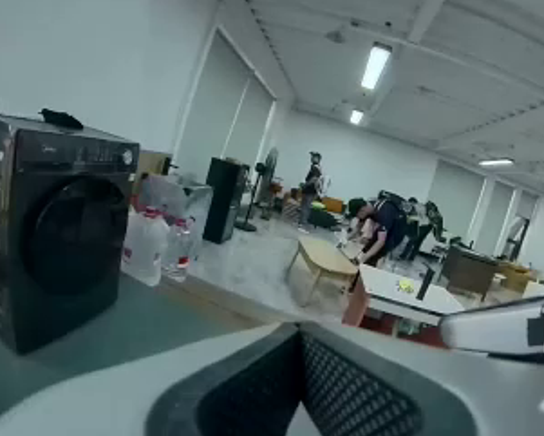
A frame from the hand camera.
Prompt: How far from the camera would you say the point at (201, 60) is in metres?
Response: 2.53

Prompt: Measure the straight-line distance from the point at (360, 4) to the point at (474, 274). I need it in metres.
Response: 4.30

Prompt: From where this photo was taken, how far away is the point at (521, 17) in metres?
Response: 1.28

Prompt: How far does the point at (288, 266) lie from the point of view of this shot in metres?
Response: 3.47

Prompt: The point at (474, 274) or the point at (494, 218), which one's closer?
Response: point at (474, 274)

